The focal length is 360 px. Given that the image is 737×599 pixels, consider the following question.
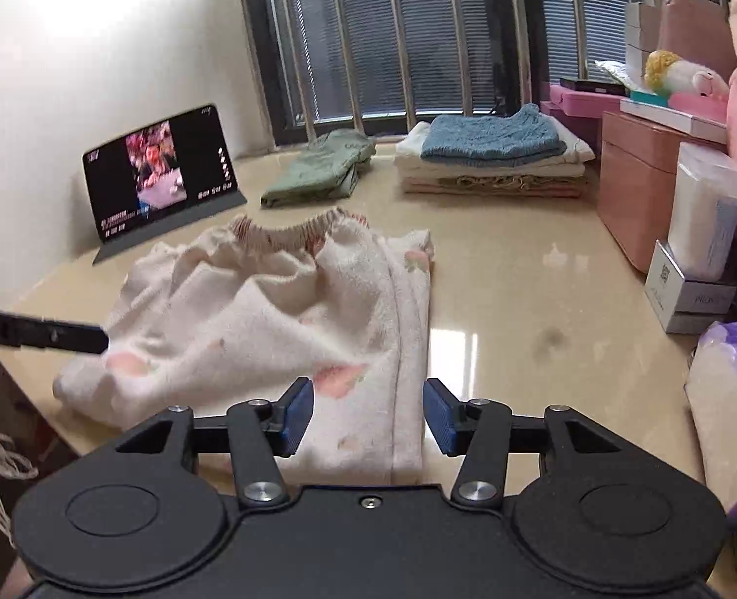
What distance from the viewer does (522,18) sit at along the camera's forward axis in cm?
54.0

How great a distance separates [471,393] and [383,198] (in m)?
0.346

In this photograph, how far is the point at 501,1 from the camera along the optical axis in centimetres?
57.0

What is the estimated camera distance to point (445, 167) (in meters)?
0.446

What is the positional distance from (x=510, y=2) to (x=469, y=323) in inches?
30.19

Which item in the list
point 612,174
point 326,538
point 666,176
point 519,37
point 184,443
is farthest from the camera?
point 519,37

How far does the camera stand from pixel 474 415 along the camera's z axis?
0.092 m

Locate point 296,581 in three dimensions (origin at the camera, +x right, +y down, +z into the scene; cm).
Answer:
(-1.0, 3.7, 3.7)

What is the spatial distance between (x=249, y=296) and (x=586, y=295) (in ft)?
0.855

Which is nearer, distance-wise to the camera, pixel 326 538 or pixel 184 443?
pixel 326 538

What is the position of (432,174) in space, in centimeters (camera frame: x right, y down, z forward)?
(8.5, -16.6, 46.0)

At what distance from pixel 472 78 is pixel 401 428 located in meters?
0.827

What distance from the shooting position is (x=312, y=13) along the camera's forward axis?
0.716 m

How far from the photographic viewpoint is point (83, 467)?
0.050m

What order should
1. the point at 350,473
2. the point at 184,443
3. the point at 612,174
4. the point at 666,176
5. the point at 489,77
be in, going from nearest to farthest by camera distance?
the point at 184,443, the point at 350,473, the point at 666,176, the point at 612,174, the point at 489,77

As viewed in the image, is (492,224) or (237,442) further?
(492,224)

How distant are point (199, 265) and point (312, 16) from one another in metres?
0.817

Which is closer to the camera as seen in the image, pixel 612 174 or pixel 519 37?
pixel 612 174

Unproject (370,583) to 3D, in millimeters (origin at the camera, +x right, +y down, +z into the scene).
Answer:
(0, 37, 37)

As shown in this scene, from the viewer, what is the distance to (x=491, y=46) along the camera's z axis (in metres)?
0.662

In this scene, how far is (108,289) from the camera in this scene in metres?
0.396

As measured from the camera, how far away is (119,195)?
55.7cm

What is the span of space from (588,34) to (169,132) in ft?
2.902
